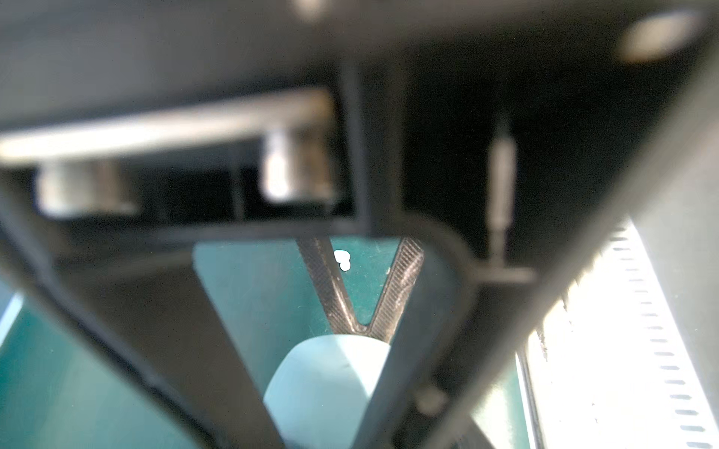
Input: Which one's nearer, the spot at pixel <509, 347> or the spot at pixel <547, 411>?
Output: The spot at pixel <509, 347>.
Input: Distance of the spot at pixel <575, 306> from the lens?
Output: 0.260 m.
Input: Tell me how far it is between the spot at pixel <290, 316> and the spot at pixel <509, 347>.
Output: 0.290 m.
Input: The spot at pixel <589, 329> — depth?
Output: 0.251 m.
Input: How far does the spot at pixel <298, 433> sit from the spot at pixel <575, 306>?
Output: 0.309 m.
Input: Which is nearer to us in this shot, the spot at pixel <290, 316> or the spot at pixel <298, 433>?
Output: The spot at pixel <298, 433>.
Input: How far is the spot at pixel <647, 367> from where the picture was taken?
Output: 0.232 m.
